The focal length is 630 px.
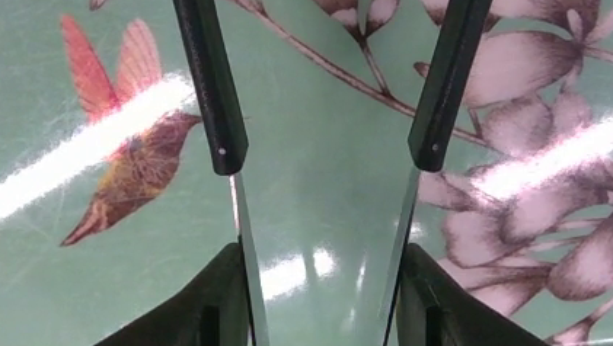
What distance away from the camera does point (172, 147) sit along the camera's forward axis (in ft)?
0.582

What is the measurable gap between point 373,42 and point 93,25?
73 millimetres

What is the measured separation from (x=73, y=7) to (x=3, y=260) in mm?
83

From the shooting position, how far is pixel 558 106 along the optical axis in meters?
0.163

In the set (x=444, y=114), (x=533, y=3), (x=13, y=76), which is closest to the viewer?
(x=444, y=114)

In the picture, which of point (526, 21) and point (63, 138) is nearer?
point (526, 21)

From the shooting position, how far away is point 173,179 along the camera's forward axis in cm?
18.1

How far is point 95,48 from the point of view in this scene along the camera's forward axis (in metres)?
0.170

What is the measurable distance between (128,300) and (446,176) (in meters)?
0.104

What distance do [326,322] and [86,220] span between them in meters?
0.078

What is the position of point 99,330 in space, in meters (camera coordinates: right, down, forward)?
(-0.066, 0.051, 0.202)

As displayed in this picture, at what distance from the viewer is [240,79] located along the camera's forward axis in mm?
169

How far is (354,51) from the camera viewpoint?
0.536 feet

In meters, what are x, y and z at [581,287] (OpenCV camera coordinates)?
(0.081, 0.033, 0.179)

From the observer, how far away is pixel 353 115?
16.9 centimetres

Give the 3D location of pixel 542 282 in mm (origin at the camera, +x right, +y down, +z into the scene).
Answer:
(69, 32, 180)

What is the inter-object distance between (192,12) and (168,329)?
0.183ft

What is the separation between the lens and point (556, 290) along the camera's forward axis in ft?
0.592

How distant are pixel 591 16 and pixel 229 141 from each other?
9.7cm

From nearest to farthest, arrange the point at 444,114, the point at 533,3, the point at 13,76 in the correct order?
the point at 444,114
the point at 533,3
the point at 13,76

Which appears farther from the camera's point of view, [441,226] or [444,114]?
[441,226]

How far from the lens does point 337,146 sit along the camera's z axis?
17.2 centimetres
